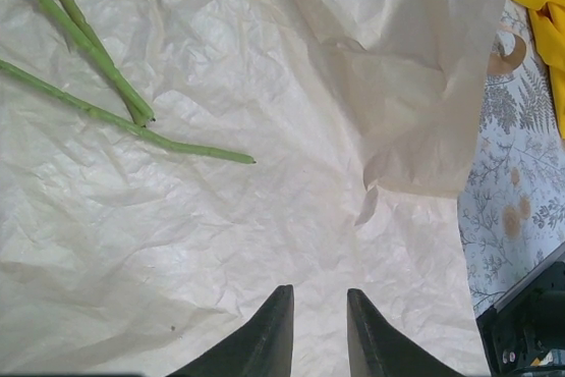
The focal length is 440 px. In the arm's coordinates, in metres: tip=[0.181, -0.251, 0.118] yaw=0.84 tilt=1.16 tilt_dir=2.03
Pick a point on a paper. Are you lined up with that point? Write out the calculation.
Paper: pixel (97, 250)
Spot straight below the gripper: (188, 299)
Offset right in the image ≈ -0.046 m
Offset up in the image ≈ 0.022 m
Image right, in the arm's axes = (cos(yaw), sin(yaw)) = (cos(0.84), sin(0.84)) = (0.667, 0.745)
Image up, in the arm's axes = (-sin(yaw), cos(yaw)) = (-0.745, 0.667)
Move = offset right * image right + offset up * image up = -0.046 * (0.667, 0.745) + 0.022 * (-0.745, 0.667) = (-0.047, -0.020) m
Target = tip + move = (0.181, -0.251) + (-0.047, -0.020) = (0.134, -0.271) m
Length of the move = sqrt((-0.047)^2 + (-0.020)^2) = 0.051 m
Lined up (within 0.02 m)? 0.051 >= 0.02, so no
